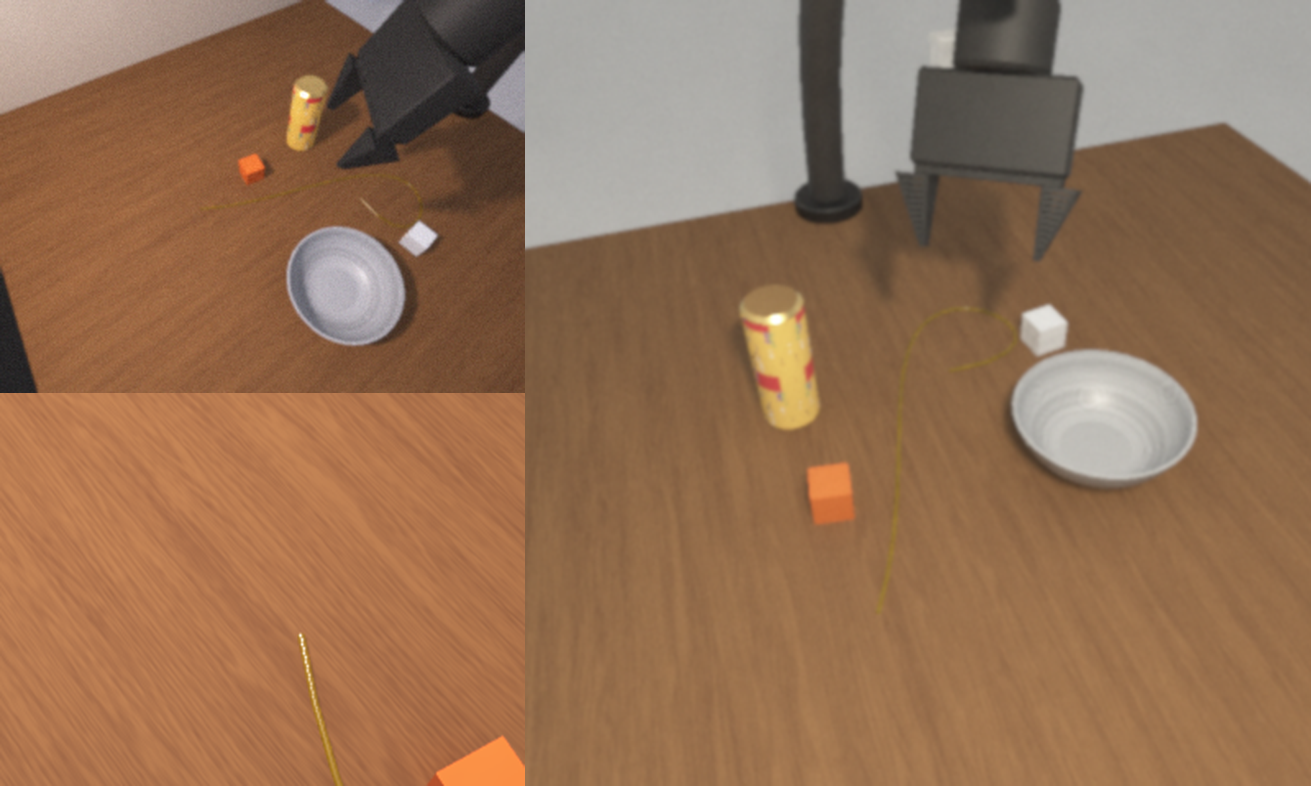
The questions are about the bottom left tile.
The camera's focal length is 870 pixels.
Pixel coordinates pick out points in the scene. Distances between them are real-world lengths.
Can you measure the spot at pixel column 515, row 408 to the spot at pixel column 253, row 483? 152 millimeters.
How far from the camera would you say the spot at pixel column 106, row 540 is? 447 millimeters.
Quick one: depth of the spot at pixel column 105, row 507? 456 millimeters.
depth from camera for the spot at pixel column 253, row 483 464 millimeters.
What's the distance to the spot at pixel column 89, row 529 from the camera position? 450 millimeters.
Calculate the distance from the spot at pixel column 440, row 561 to the spot at pixel column 156, row 397. 183 millimeters.
What depth would a depth sensor at the camera report for the spot at pixel column 156, row 397? 490 millimeters.
I want to know how far the spot at pixel column 440, row 561 is from the camera. 444 millimeters.
